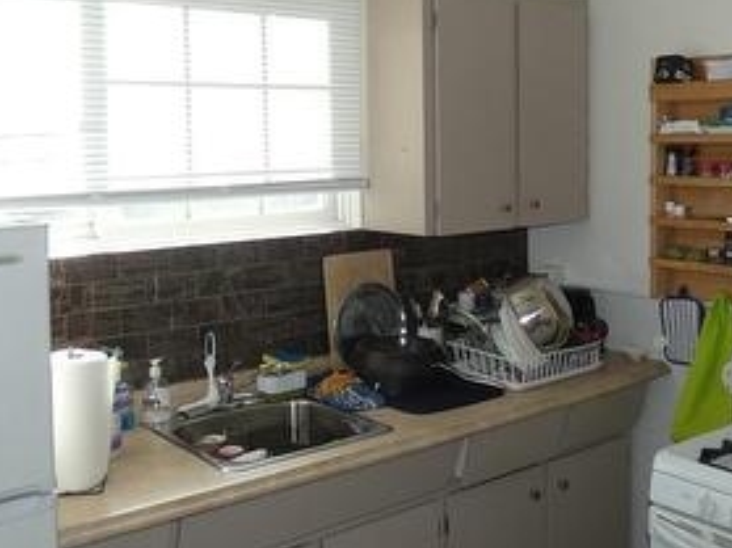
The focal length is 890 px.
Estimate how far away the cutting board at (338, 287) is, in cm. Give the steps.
Edges: (337, 253), (337, 359)
Actual span ≈ 35.3 cm
Apparent span = 359 - 253 = 106 px
Distance = focal length × actual span / apparent span = 890 × 35.3 / 106 = 296.4 cm
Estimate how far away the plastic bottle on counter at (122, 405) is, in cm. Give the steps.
Edges: (116, 347), (120, 449)
Actual span ≈ 26.7 cm
Apparent span = √((120 - 116)² + (449 - 347)²) = 102 px
Distance = focal length × actual span / apparent span = 890 × 26.7 / 102 = 233.0 cm
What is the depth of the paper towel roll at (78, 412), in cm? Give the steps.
Edges: (81, 348), (81, 494)
Actual span ≈ 32.7 cm
Apparent span = 494 - 348 = 146 px
Distance = focal length × actual span / apparent span = 890 × 32.7 / 146 = 199.3 cm
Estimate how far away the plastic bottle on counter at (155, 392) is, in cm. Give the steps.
Edges: (154, 357), (158, 428)
Actual span ≈ 19.6 cm
Apparent span = √((158 - 154)² + (428 - 357)²) = 71 px
Distance = focal length × actual span / apparent span = 890 × 19.6 / 71 = 245.7 cm
